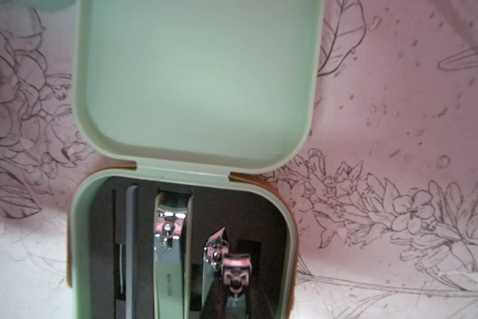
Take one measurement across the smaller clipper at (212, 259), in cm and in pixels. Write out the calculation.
True size ≈ 3.3 cm
Endpoints: (202, 288), (224, 227)
Size in the image = √((224 − 202)² + (288 − 227)²) = 65 px
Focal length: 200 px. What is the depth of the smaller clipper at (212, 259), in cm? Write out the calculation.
Distance from the camera = focal length × true size / size in the image = 200 × 3.3 / 65 = 10.2 cm
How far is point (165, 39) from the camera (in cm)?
9.7
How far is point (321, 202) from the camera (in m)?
0.11
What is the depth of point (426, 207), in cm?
10.5
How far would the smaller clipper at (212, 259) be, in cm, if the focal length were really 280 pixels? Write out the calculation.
Distance from the camera = focal length × true size / size in the image = 280 × 3.3 / 65 = 14.2 cm
